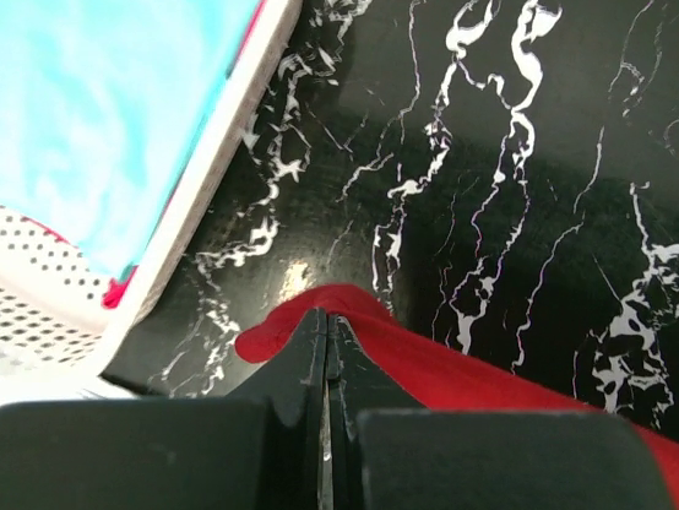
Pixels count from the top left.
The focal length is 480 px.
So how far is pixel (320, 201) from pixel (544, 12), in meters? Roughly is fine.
about 0.18 m
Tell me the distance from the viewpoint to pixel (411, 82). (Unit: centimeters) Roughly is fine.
about 31 cm
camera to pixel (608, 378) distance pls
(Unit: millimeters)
about 304 mm
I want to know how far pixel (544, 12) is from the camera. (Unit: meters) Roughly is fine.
about 0.29 m
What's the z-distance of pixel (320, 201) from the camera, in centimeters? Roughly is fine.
about 32 cm
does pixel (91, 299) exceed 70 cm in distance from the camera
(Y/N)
N
